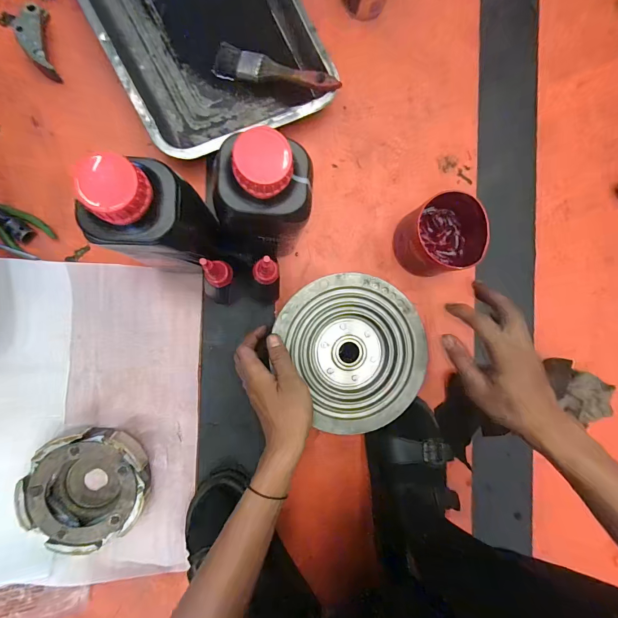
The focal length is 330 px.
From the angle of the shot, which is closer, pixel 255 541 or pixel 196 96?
pixel 255 541

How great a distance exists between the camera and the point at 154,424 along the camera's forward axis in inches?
17.48

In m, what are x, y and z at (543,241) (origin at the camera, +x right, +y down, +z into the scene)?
(0.388, -0.112, 0.549)

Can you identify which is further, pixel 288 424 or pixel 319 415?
pixel 319 415

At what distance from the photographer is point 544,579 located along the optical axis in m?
0.338

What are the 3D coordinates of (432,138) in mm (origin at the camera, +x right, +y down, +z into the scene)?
(188, -260, 505)

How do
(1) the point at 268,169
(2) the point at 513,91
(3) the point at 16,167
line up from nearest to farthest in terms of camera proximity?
(1) the point at 268,169
(3) the point at 16,167
(2) the point at 513,91

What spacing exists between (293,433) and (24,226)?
16.45 inches

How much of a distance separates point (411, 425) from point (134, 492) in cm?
36.4

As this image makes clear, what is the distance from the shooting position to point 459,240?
47.3 cm

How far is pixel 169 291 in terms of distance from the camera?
437mm

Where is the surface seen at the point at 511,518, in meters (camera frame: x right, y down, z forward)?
(0.310, 0.321, 0.507)

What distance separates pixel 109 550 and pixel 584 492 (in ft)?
1.788

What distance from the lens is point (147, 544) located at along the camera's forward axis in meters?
0.435

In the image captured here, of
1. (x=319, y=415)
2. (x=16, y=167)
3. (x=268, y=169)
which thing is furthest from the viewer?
(x=16, y=167)

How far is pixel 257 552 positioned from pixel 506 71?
71.7 cm

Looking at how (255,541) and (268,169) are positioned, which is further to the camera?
(255,541)

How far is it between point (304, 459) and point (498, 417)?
277 millimetres

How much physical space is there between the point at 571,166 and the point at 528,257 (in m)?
0.170

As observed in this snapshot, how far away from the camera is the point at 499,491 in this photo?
1.687 feet

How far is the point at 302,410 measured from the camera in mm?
329

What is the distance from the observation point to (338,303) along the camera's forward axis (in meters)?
0.383

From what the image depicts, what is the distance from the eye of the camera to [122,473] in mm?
408
